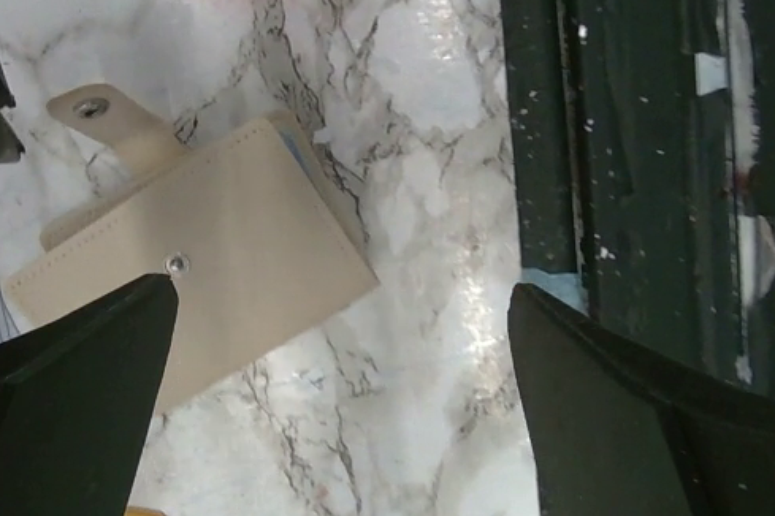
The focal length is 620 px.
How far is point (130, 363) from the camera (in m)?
0.12
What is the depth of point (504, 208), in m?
0.24
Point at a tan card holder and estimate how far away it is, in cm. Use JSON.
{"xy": [240, 214], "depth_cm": 22.1}
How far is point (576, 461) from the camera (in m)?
0.10
